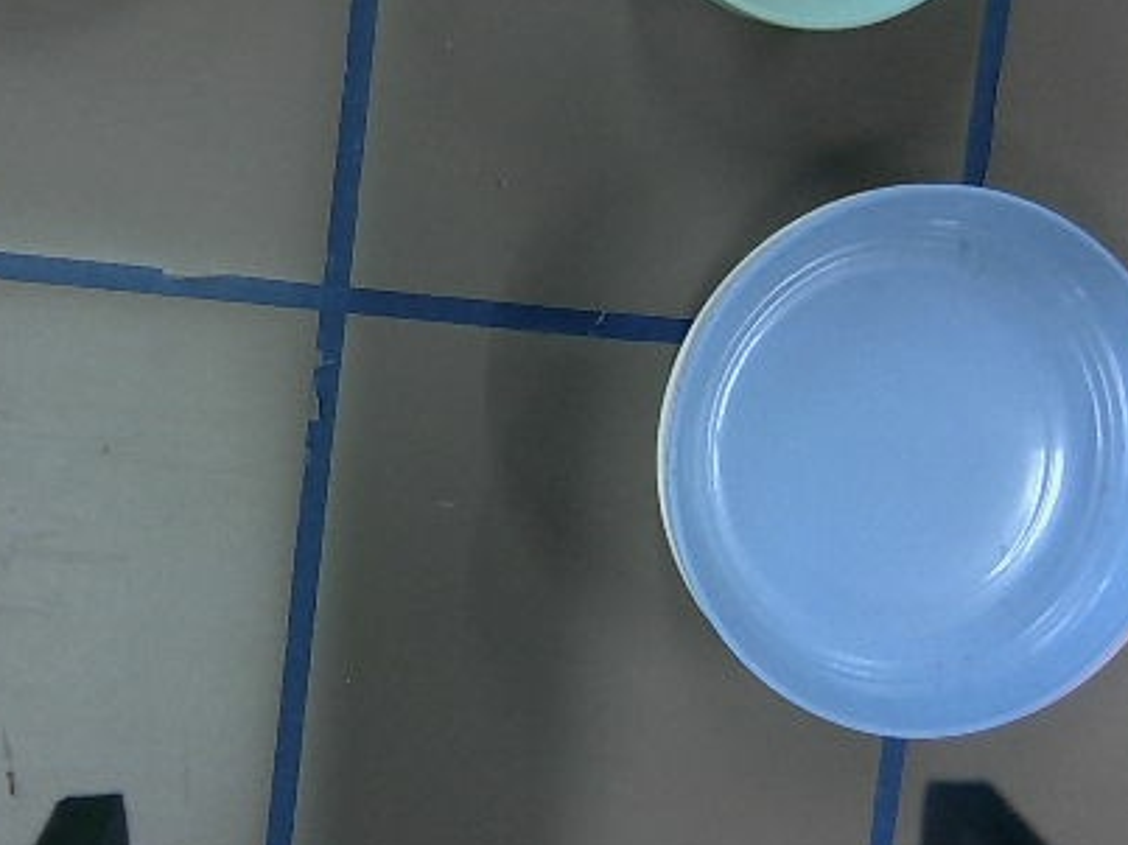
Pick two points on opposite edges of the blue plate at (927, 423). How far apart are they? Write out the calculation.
True size: about 20.5 cm
Opposite edges: (925, 186), (925, 734)
Size in pixels = 734 - 186 = 548 px
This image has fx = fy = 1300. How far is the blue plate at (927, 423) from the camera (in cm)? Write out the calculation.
Depth = focal length * true size / size in pixels = 1300 * 20.5 / 548 = 48.6 cm
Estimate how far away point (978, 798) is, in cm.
13.9
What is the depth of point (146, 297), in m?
0.487
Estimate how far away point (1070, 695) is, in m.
0.529
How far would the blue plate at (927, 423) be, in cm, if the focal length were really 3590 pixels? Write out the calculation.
Depth = focal length * true size / size in pixels = 3590 * 20.5 / 548 = 134.3 cm
